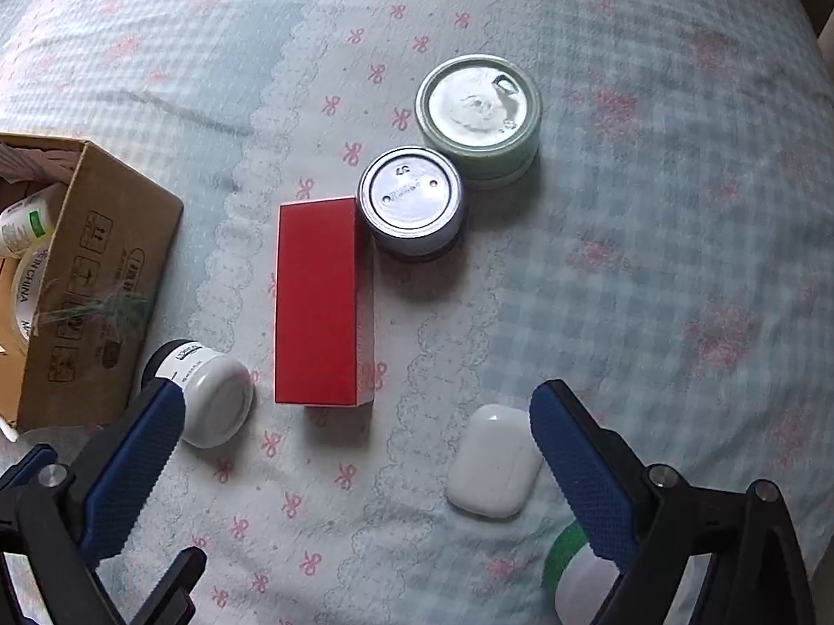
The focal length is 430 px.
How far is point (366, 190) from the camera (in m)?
0.21
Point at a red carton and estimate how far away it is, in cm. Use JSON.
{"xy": [324, 263], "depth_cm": 21.0}
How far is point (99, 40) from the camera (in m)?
0.38
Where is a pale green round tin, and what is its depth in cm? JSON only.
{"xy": [479, 106], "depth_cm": 20.9}
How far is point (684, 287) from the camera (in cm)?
19.0
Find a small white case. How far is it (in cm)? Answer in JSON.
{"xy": [495, 469], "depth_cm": 18.8}
